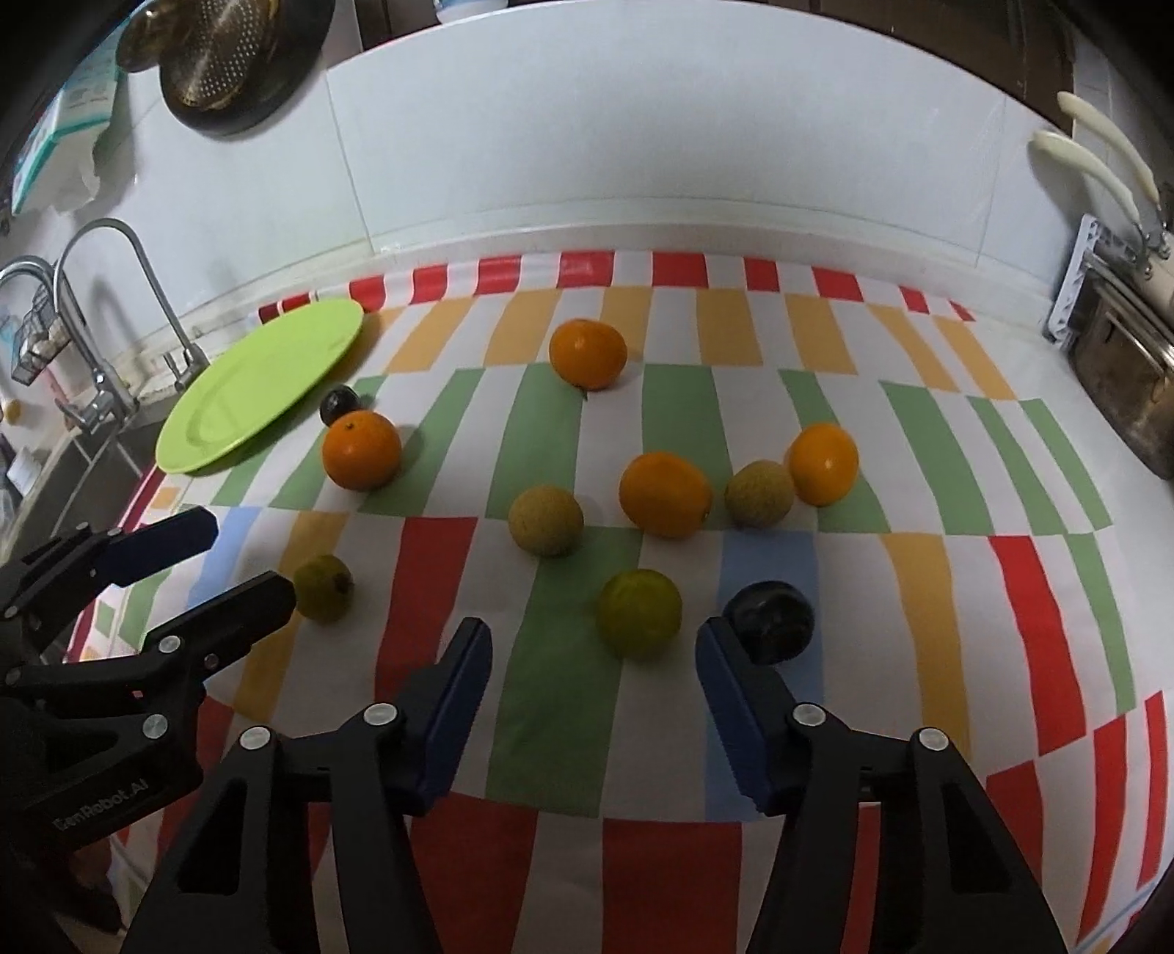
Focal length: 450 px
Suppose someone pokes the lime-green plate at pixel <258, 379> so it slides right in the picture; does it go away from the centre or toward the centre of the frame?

Toward the centre.

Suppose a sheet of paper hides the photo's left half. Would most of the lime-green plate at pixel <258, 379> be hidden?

Yes.

